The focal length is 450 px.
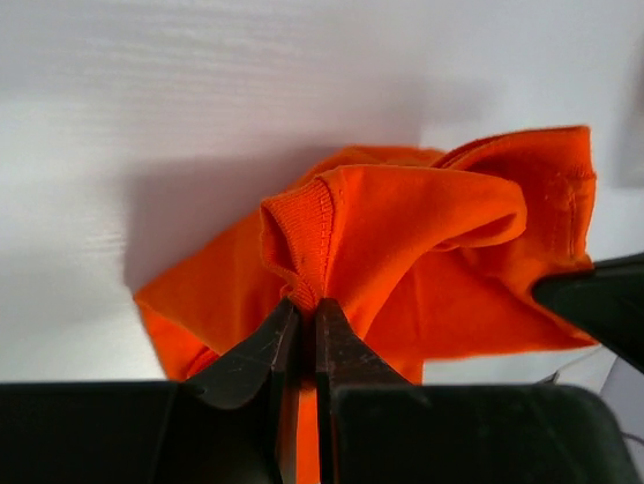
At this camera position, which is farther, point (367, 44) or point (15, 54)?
point (367, 44)

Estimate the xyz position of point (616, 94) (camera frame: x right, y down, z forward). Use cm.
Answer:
(26.8, -13.4, 40.8)

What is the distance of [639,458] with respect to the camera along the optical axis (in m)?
0.708

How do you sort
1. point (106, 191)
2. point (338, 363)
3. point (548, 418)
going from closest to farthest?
point (548, 418)
point (338, 363)
point (106, 191)

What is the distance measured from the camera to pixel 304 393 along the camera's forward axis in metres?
0.125

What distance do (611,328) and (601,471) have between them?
21.9cm

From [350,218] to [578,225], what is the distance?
0.352 feet

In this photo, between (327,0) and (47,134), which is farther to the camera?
(327,0)

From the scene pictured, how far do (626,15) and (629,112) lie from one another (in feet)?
0.343

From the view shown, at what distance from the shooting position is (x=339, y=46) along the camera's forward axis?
0.240m

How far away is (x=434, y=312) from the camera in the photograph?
0.225 meters

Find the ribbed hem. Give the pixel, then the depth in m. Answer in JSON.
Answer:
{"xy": [299, 244], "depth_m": 0.138}

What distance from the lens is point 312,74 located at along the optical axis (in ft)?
0.782

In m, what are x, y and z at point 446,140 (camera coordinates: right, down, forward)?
(0.086, -0.070, 0.313)

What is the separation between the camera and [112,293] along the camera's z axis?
0.753 feet

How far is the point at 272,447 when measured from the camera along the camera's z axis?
0.226 ft

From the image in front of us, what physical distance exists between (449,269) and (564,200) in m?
0.064

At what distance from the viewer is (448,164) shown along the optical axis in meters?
0.196
